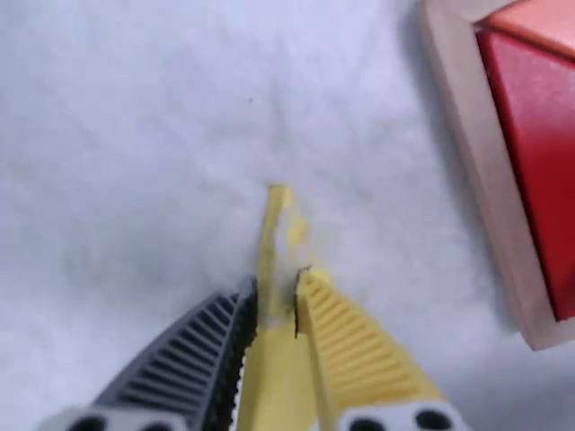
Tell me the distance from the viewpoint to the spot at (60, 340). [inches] About 5.8 inches.
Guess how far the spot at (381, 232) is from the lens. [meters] I'd estimate 0.118 meters.
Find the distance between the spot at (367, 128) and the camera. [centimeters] The camera is 10.5 centimeters from the spot at (367, 128).
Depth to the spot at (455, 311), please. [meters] It's roughly 0.126 meters from the lens.
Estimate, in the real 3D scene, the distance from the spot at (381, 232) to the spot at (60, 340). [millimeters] About 119 millimeters, straight-line.
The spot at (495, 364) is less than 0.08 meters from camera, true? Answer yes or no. No
